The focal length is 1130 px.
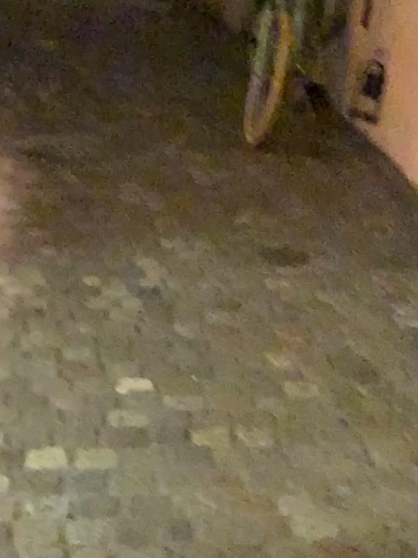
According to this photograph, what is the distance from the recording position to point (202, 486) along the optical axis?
8.14ft

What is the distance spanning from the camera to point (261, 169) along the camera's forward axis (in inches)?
192

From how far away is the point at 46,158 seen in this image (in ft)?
15.6

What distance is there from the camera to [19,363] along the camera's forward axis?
3084 mm

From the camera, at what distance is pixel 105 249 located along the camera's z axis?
400cm

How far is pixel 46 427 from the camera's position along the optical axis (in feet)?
8.92

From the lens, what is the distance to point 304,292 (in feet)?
12.3
